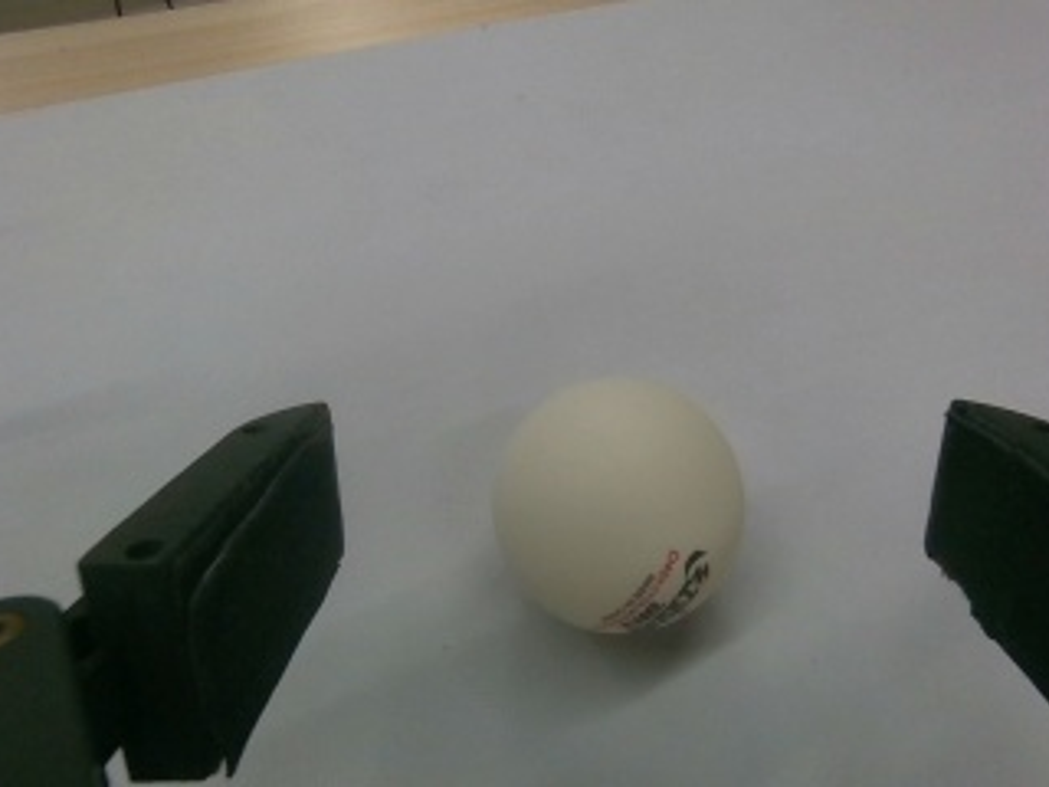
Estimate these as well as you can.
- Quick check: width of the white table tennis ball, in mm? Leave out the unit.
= 38
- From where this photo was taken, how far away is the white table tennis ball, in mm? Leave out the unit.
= 100
